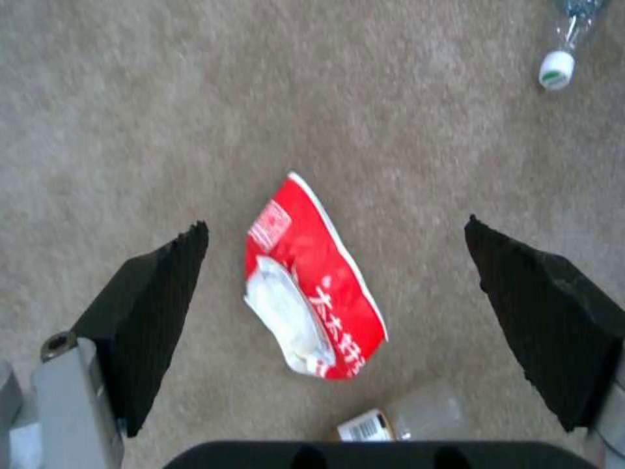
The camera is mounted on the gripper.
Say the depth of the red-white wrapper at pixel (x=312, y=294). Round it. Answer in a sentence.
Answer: The red-white wrapper at pixel (x=312, y=294) sits about 31 cm away.
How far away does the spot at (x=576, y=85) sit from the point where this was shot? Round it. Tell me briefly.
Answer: Close to 42 cm.
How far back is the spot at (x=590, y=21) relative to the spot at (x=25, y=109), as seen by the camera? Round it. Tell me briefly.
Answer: Close to 13 cm.
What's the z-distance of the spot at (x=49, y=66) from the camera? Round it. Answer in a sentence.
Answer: It's 29 cm away.
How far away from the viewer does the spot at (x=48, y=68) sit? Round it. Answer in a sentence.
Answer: It's 29 cm away.
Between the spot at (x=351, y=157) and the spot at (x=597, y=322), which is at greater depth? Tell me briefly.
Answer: Farther: the spot at (x=351, y=157)
